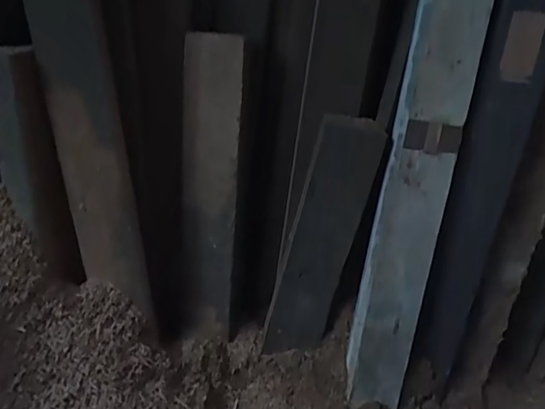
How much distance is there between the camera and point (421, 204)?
3.522 feet

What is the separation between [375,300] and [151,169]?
1.708 ft

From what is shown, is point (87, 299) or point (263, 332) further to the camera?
point (263, 332)

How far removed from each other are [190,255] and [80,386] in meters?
0.317

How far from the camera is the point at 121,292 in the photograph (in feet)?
3.391

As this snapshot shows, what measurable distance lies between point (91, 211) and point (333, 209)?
1.522 ft

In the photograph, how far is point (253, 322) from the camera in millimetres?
1166

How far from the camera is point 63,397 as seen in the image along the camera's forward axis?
96.2 centimetres

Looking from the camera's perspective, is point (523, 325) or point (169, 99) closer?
point (169, 99)

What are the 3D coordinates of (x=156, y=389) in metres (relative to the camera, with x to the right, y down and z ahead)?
(-0.226, 0.360, 1.039)

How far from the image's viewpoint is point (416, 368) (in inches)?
46.69

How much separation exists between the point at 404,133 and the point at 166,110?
482 mm

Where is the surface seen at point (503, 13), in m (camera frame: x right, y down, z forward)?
(0.501, -0.415, 1.159)

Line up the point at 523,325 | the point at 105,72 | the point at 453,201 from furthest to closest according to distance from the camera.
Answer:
the point at 523,325 → the point at 453,201 → the point at 105,72

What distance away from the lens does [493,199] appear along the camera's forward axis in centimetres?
114.2

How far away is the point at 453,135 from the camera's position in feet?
3.515

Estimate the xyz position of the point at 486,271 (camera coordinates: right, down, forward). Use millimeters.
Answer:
(474, 148, 1184)

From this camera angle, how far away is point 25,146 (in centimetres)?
91.0

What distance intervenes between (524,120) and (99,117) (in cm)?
81.5

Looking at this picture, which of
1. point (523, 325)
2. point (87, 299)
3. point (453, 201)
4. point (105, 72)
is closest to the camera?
point (105, 72)

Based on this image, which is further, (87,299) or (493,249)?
(493,249)

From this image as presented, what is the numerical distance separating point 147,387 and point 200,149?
0.470 metres

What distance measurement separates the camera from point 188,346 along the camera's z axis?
1.104m
